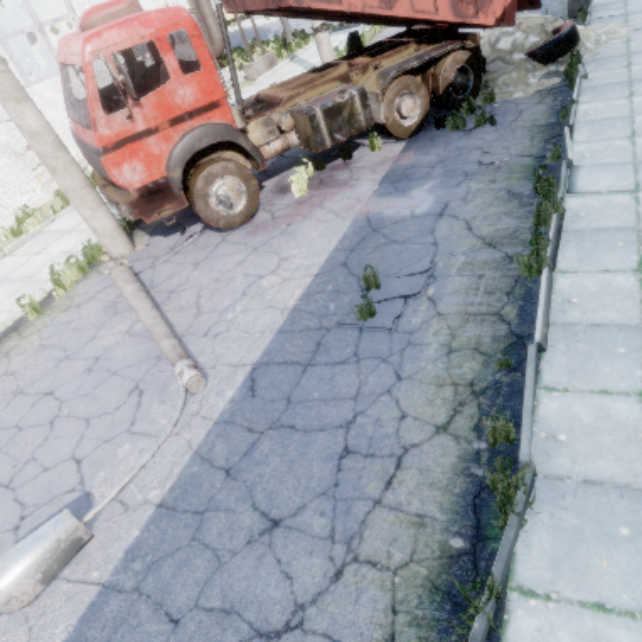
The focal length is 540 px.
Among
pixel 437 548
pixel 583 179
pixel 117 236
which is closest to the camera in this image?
pixel 437 548

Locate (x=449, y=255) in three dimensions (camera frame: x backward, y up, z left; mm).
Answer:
(-7551, 947, -1862)

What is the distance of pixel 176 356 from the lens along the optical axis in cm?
711

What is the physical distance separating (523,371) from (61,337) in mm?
7215

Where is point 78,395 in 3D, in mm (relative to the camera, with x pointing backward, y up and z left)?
(-7646, -982, 3209)

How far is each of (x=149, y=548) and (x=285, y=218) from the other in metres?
6.49

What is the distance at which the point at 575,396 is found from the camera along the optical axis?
498cm

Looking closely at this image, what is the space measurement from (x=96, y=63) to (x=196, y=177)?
1017cm

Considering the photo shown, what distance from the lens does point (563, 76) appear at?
11811 millimetres

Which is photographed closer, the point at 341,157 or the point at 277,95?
the point at 277,95

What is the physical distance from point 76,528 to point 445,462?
3.52 metres

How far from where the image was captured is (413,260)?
7731mm

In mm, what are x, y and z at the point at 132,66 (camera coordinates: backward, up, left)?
(-11024, 5097, 3705)

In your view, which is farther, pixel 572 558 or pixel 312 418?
pixel 312 418

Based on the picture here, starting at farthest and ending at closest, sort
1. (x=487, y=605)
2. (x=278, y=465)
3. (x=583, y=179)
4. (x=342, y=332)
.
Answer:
(x=583, y=179), (x=342, y=332), (x=278, y=465), (x=487, y=605)

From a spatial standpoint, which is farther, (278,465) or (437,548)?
(278,465)

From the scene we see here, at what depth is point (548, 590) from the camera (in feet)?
12.4

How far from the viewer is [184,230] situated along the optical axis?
36.7 feet

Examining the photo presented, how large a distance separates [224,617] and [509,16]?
1240 centimetres

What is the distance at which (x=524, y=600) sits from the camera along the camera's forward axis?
12.4 feet

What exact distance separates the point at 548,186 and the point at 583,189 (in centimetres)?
54

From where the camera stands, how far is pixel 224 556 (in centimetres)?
491

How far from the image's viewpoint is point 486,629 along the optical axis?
366 cm
